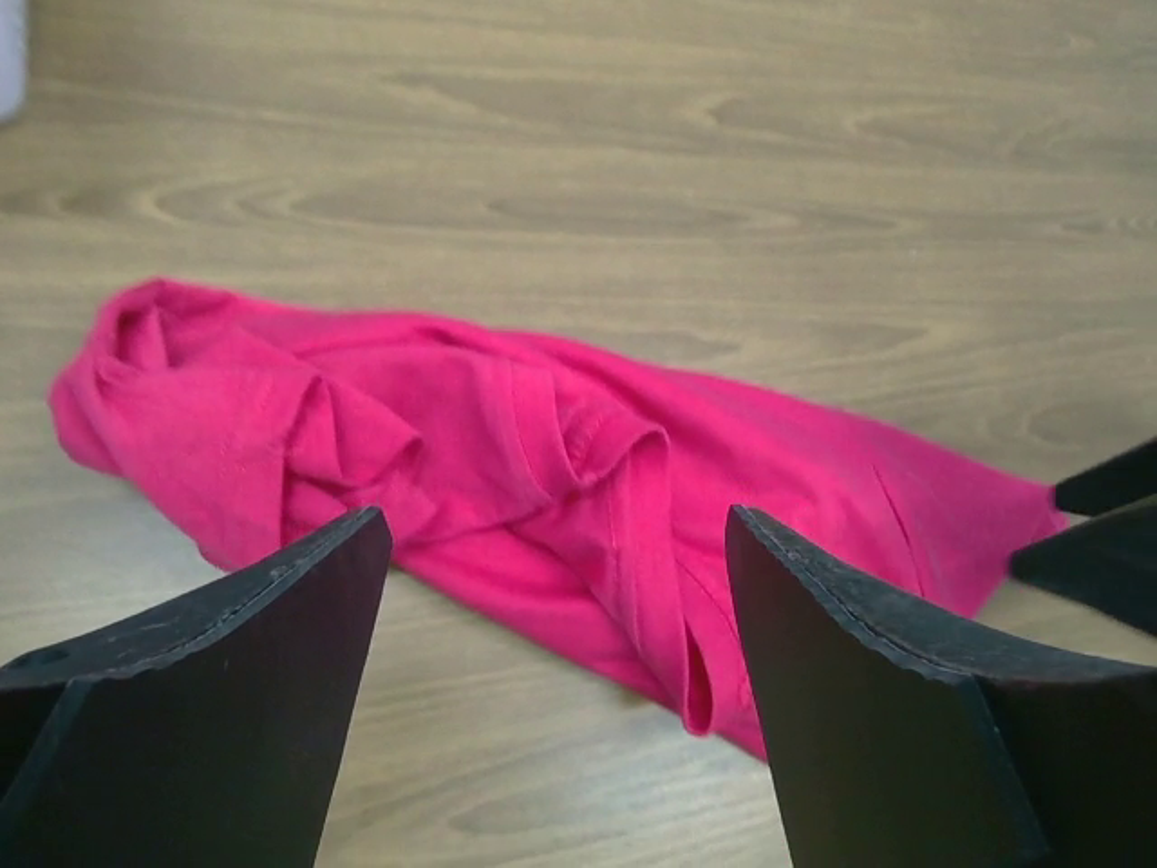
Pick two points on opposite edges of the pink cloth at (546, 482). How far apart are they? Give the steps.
Real size: about 13.1 cm
Opposite edges: (499, 620), (594, 347)
Size in the image = sqrt((594 - 499)^2 + (620 - 347)^2) = 289 px
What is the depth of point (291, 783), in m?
0.10
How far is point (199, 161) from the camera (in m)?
0.32
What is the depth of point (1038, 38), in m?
0.54
